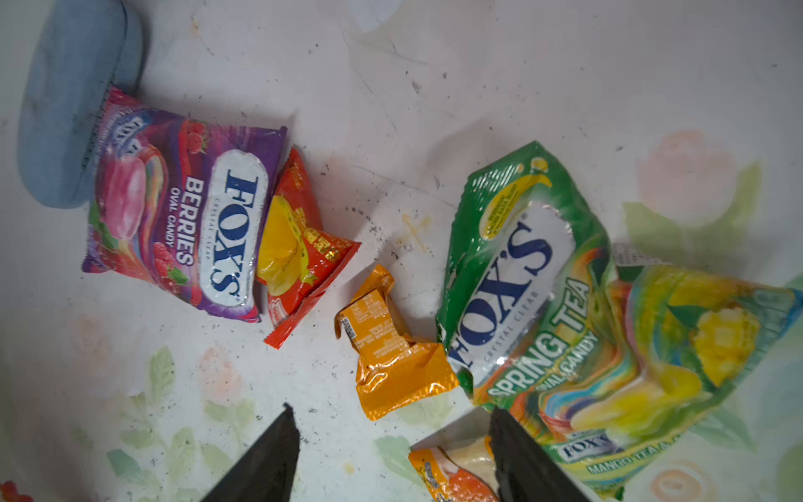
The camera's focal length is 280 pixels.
the grey-blue case near [65, 109] lateral offset - left by 8.9 inches
the grey-blue case near [65, 109] above/below tool axis (wrist cam) - up by 3.6 inches
